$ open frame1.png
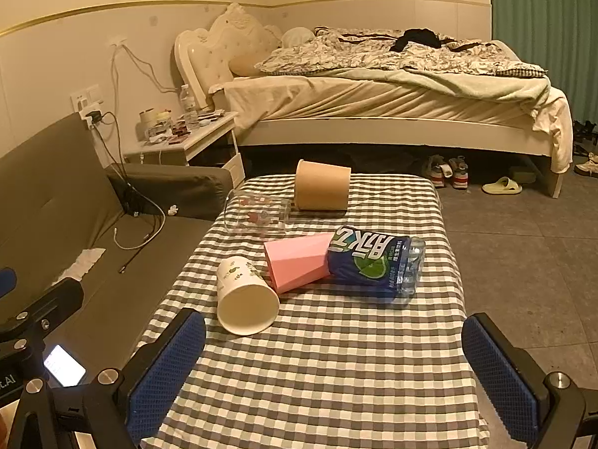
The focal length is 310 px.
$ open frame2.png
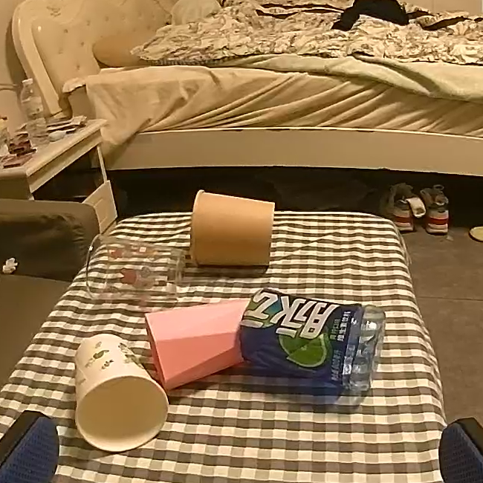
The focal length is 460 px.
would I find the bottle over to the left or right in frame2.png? left
